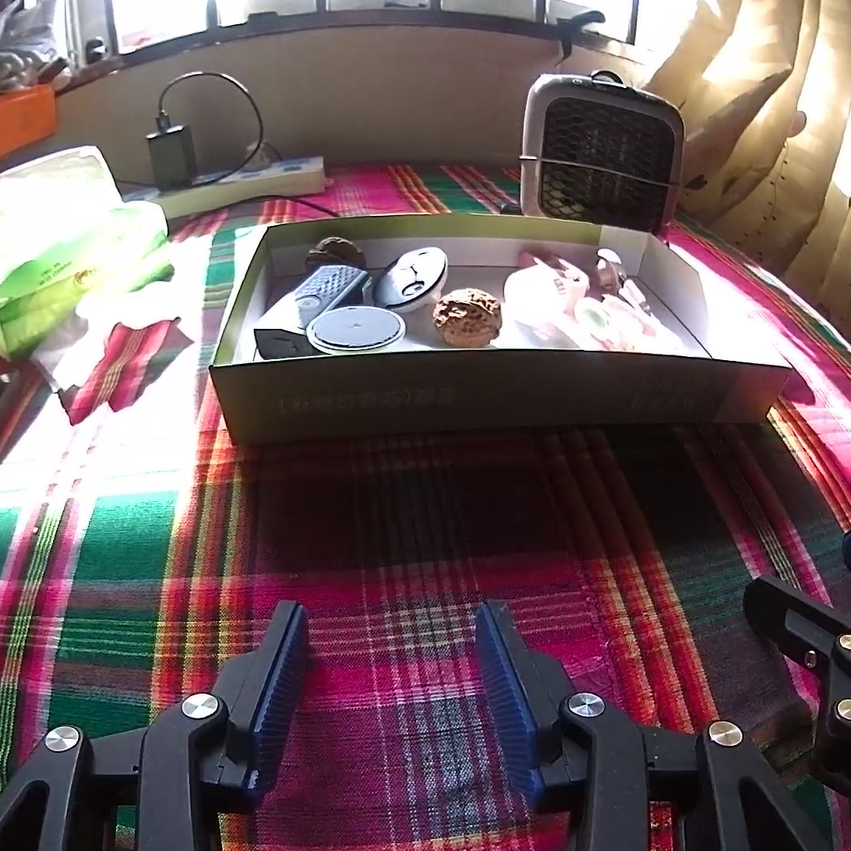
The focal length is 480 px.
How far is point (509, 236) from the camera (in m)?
0.25
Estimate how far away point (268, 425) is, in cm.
16.3
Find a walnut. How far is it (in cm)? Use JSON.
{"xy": [467, 317], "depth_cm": 19.0}
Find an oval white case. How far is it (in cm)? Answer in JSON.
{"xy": [411, 276], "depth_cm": 22.0}
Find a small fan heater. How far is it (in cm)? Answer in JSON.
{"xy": [602, 150], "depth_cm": 24.4}
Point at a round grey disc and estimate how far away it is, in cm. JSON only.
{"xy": [357, 330], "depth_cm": 17.2}
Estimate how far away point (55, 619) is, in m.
0.13
